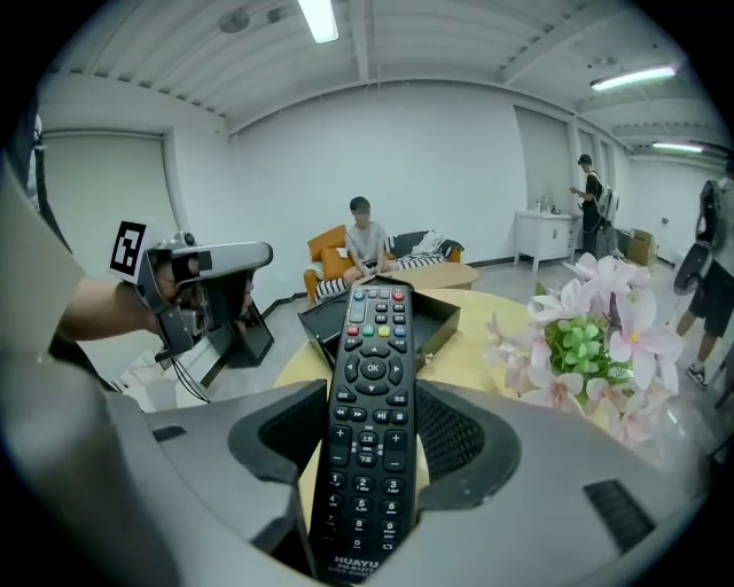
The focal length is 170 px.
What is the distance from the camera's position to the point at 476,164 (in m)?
1.78

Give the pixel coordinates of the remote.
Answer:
(369, 437)

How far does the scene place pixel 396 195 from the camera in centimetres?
203.7

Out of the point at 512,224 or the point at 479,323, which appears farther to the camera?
the point at 512,224

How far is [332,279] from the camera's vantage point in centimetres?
189.2

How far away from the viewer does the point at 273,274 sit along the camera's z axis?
2530 millimetres

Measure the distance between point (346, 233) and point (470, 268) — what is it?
1285 millimetres

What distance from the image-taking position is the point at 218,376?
1.30 metres

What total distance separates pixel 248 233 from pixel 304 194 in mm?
982

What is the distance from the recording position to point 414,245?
7.123 ft

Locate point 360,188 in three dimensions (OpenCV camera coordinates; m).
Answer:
(-0.111, -1.370, 2.008)

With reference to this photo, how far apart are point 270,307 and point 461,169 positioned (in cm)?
335.6

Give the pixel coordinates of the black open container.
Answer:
(442, 325)

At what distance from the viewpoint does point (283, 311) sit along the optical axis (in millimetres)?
2374

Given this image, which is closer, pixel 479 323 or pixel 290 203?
pixel 479 323

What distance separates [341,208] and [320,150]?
2.668 feet

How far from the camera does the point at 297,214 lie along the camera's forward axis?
2.16 metres

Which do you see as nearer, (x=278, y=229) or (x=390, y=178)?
(x=390, y=178)

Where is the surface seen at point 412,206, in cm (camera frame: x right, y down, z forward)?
(56.2, -116.4, 209.2)
